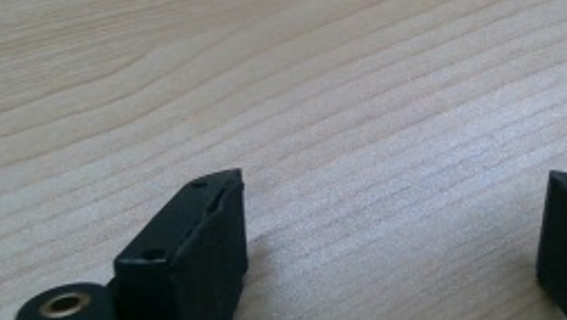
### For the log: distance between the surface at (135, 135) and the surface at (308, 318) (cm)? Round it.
7 centimetres.

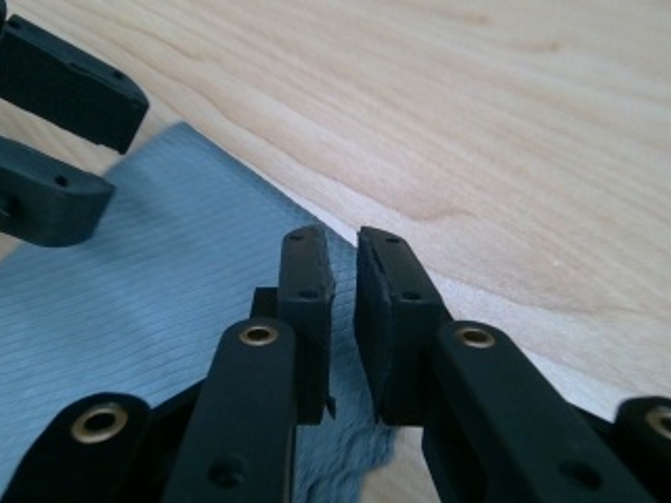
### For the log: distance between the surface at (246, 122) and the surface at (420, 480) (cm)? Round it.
14 centimetres.

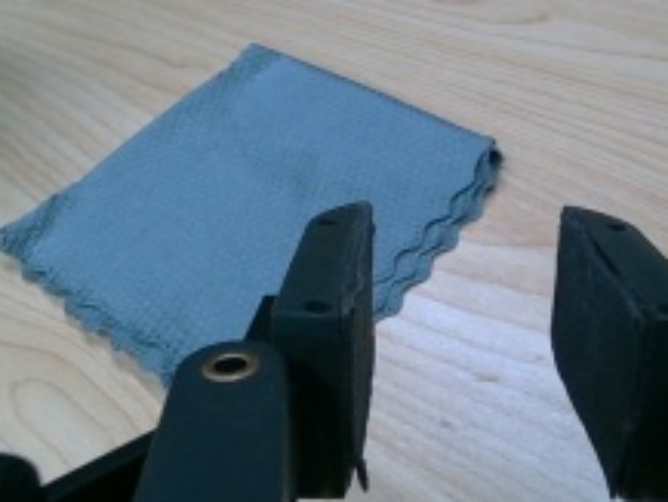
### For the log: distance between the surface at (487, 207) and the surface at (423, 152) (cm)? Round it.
3 centimetres.

